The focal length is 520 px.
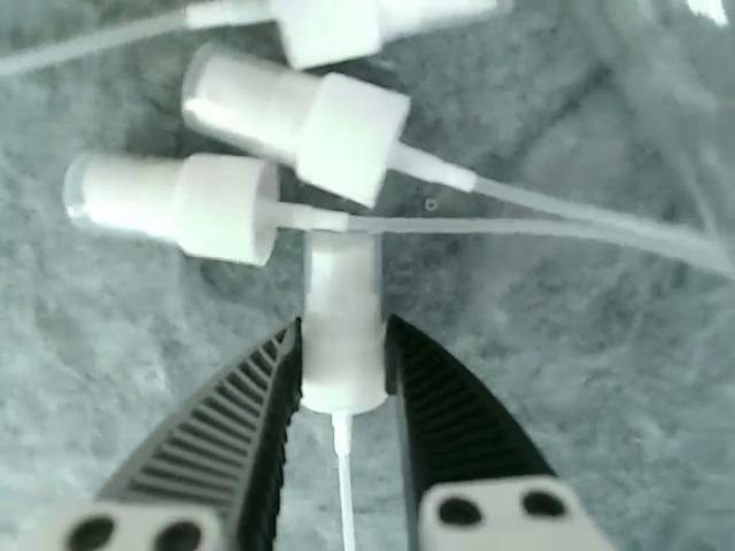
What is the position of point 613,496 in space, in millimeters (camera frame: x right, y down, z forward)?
(70, 61, 148)

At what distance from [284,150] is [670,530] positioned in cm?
15.2

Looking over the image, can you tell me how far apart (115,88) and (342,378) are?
0.282 ft

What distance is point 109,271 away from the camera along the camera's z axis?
0.137m

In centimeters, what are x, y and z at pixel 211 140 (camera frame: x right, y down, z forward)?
(-3.7, -3.4, 12.4)

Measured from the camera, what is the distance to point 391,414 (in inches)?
5.74

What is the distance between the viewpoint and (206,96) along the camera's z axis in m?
0.111

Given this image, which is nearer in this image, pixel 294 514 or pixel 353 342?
pixel 353 342

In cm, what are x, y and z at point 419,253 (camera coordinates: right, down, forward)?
(1.3, -0.7, 13.1)

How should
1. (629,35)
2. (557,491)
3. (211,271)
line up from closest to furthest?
(557,491)
(629,35)
(211,271)

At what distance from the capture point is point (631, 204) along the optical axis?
0.122m

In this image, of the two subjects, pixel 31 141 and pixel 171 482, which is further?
pixel 31 141

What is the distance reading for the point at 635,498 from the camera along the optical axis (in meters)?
0.148

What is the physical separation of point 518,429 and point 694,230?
0.230ft

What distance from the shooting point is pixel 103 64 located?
12.0cm

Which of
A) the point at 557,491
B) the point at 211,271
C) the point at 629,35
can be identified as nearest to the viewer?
the point at 557,491

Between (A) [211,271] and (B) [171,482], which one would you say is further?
(A) [211,271]

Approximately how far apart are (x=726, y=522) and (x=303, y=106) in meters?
0.164

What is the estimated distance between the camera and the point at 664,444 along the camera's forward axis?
14.1 cm

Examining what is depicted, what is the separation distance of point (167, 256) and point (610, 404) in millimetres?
123

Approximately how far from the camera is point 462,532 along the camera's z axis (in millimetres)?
71

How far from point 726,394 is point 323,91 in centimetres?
12.6

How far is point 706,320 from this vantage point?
128 millimetres
